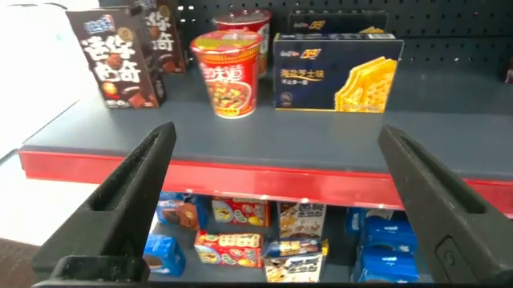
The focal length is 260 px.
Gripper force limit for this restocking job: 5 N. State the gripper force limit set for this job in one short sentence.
The gripper force limit is 5 N.
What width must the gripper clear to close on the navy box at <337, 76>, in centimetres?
10.3 centimeters
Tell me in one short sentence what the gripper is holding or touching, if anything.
The gripper isn't holding anything; its fingers are open and empty.
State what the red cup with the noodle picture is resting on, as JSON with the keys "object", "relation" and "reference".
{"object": "red noodle cup", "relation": "on", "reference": "grey shelf"}
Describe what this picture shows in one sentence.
Two gripper fingers frame a store-style shelf with a red front edge, holding packaged snacks and instant noodle cups on top, with more colourful packages on a level below.
